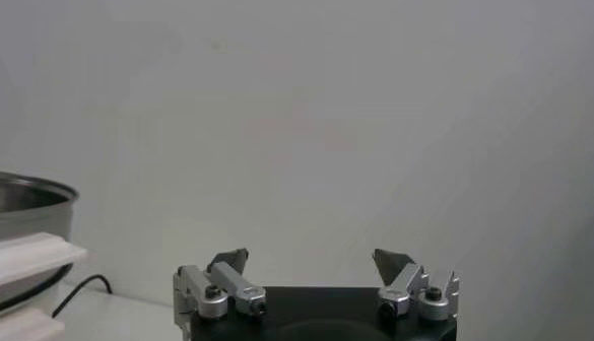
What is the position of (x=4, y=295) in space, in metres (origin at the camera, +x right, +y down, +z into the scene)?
(-0.215, 0.092, 0.240)

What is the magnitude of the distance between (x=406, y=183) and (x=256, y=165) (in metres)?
0.251

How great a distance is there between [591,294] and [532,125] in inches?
10.91

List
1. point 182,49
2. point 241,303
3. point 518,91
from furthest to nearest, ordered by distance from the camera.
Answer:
point 182,49 → point 518,91 → point 241,303

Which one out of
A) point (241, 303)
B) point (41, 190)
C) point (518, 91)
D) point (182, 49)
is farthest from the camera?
point (182, 49)

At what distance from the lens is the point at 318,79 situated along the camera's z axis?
0.551 meters

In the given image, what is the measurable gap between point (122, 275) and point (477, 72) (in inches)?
27.59

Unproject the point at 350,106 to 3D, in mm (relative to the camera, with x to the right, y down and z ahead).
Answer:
(87, -105, 544)

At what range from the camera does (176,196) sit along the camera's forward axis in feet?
1.941

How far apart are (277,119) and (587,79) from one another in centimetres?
46.9

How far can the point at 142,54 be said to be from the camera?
594 millimetres

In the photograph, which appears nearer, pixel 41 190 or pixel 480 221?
pixel 41 190

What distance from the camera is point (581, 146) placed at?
49.7 cm

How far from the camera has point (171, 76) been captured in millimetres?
588

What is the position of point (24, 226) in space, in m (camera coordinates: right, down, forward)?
(-0.208, 0.043, 0.251)

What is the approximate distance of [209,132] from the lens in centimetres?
58.1

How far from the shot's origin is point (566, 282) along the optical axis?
51.1cm

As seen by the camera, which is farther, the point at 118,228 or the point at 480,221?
the point at 118,228

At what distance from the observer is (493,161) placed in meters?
0.517

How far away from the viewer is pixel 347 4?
1.763 ft

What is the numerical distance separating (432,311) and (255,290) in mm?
80

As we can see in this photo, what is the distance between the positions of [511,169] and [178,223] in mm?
560

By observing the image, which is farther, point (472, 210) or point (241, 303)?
point (472, 210)
